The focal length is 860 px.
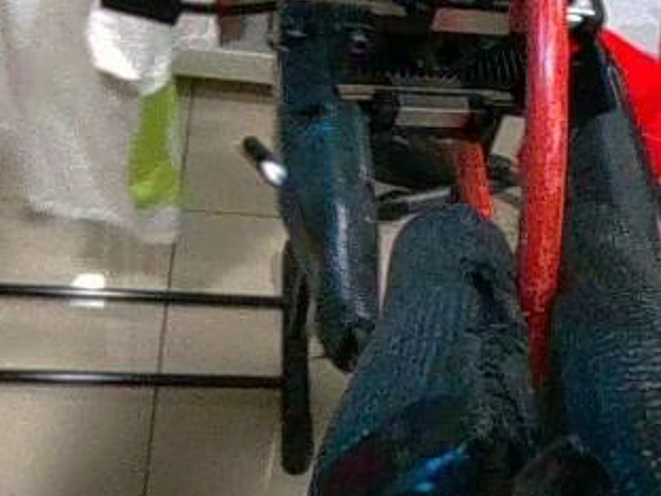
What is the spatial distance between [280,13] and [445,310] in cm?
12.0

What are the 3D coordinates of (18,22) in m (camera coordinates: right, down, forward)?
(-0.305, -0.224, 0.893)

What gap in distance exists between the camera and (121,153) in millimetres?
1015

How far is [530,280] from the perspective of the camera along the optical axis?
75mm

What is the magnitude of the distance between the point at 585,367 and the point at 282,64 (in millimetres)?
122

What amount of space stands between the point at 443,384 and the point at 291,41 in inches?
4.92

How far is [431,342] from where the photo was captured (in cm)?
6.7

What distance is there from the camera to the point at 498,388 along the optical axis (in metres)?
0.063

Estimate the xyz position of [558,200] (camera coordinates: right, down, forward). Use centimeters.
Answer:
(2.1, -0.4, 7.9)

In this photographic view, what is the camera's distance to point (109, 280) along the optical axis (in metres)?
1.231

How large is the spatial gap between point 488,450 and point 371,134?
0.453 ft

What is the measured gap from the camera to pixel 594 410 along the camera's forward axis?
2.49 inches

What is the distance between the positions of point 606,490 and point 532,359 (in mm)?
16

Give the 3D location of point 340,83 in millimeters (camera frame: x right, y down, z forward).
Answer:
(2, -33, 175)

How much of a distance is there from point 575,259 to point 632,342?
1.2cm

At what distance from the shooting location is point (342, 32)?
0.176 meters

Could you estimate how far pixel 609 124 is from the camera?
170mm

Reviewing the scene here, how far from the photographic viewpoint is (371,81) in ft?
0.594
